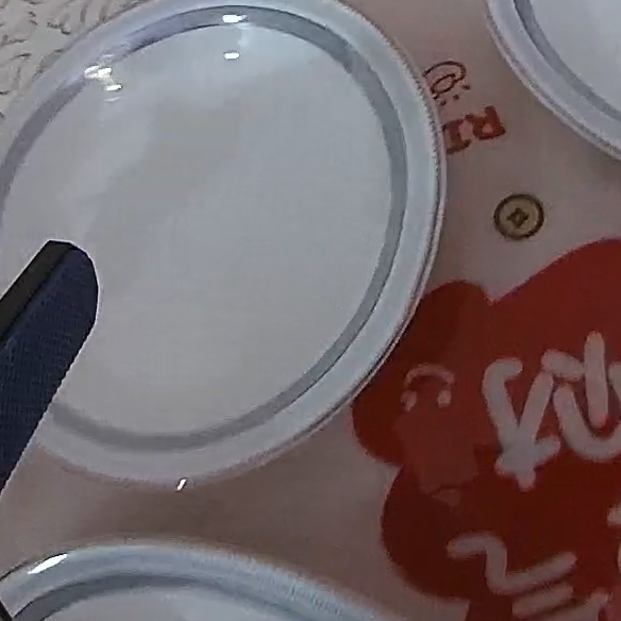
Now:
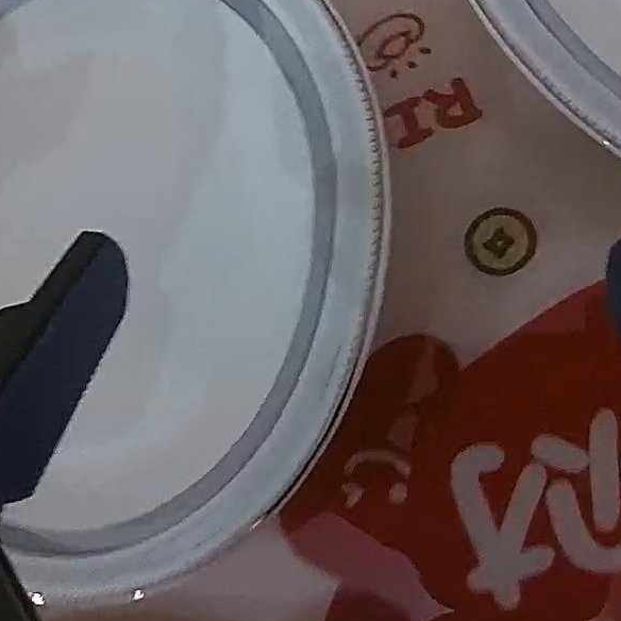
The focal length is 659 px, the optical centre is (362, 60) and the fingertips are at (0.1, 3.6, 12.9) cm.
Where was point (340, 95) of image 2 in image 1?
[412, 116]
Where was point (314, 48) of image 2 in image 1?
[392, 83]
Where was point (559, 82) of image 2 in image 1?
[567, 106]
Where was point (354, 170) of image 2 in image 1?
[420, 171]
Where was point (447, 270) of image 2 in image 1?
[479, 237]
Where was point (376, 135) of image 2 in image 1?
[437, 146]
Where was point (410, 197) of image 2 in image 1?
[453, 187]
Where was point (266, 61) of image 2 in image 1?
[353, 91]
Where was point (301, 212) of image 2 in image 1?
[379, 202]
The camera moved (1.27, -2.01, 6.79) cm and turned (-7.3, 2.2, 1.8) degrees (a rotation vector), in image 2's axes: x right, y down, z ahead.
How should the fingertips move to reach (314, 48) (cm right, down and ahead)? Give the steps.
Match in image 1: (392, 83)
Lens distortion: small
Without the rotation = (392, 83) rotated by (7.3, -2.2, -1.8) degrees = (366, -2)
Shift in x = 366 - 314 = 52 px
Pixels from centre = 366 - 362 = 4 px
Depth = (focal length · move right - pixels from centre · move ahead) / shift = (659 · 1.27 - 4 · 6.79) / 52 = (836.93 - 27.16) / 52 = 809.77 / 52 = 15.6 cm
Right of the camera = (x - centre x) · depth / focal length = (314 - 362) · 15.6 / 659 = -1.1 cm
Down from the camera = (y - centre y) · depth / focal length = (48 - 60) · 15.6 / 659 = -0.3 cm
From the fingertips = (right, down, depth) - fingertips = (-1.1, -0.3, 15.6) - (0.1, 3.6, 12.9) = (-1.2, -3.9, 2.7) cm
Between the fingers? no
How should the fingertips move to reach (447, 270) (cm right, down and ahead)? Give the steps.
Match in image 1: (479, 237)
Lens distortion: small
Without the rotation = (479, 237) rotated by (7.3, -2.2, -1.8) degrees = (454, 145)
Shift in y = 145 - 270 = -125 px
Pixels from centre = 145 - 60 = 85 px
Depth = (focal length · move down - pixels from centre · move ahead) / shift = (659 · (-2.01) - 85 · 6.79) / (-125) = (-1324.59 - 577.15) / (-125) = -1901.74 / (-125) = 15.2 cm
Right of the camera ≈ 2.0 cm
Down from the camera ≈ 5.1 cm
From the fingertips = (right, down, depth) - fingertips = (2.0, 5.1, 15.2) - (0.1, 3.6, 12.9) = (1.9, 1.5, 2.3) cm
Between the fingers? no
